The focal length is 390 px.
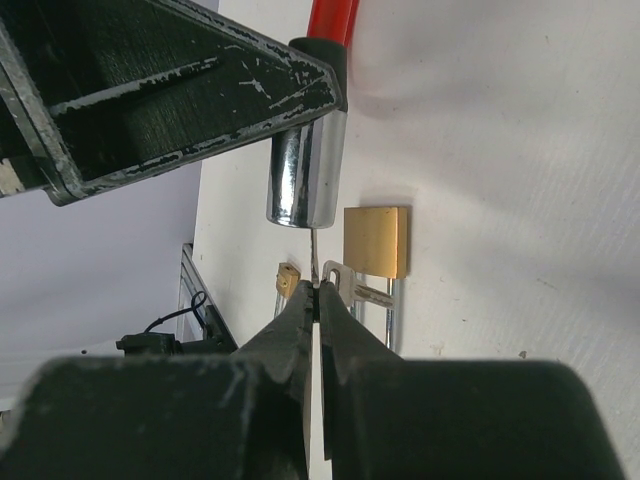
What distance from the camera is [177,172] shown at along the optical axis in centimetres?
72.6

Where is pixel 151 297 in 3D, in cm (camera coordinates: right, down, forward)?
(-35.3, 11.3, 80.4)

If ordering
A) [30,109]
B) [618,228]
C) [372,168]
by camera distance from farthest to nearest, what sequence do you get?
1. [372,168]
2. [618,228]
3. [30,109]

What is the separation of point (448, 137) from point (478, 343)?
11.5cm

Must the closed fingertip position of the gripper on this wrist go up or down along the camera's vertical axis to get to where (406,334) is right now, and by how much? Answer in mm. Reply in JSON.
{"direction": "down", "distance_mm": 41}

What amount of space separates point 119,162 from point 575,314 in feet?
0.604

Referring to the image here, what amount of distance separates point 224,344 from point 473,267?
407mm

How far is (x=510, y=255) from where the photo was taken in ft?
0.623

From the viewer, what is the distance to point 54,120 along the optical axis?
10.5 cm

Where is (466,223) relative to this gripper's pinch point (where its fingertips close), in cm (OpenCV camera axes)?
(8.0, -2.8, 6.2)

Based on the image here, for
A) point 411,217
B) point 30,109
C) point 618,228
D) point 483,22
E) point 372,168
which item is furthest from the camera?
point 372,168

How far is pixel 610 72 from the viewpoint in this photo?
153mm

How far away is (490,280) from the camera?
0.199m

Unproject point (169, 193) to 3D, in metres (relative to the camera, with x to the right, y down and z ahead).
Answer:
(-0.288, -0.094, 0.736)

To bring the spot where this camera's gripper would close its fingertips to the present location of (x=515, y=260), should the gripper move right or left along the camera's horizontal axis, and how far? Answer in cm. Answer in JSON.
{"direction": "right", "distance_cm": 9.5}

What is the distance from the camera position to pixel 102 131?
0.114m

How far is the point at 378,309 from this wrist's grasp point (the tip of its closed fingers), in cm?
13.3

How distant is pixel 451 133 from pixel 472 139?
0.015 m

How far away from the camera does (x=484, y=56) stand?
0.200m

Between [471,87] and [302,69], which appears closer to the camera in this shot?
[302,69]

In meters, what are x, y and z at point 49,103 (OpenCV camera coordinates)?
(-0.074, -0.038, 0.104)

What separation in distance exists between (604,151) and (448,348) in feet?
0.411

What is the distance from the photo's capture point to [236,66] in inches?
4.44

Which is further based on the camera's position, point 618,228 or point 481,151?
point 481,151

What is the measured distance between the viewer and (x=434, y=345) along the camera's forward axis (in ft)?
0.758

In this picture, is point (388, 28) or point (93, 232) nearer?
point (388, 28)

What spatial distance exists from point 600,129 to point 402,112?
0.119 metres
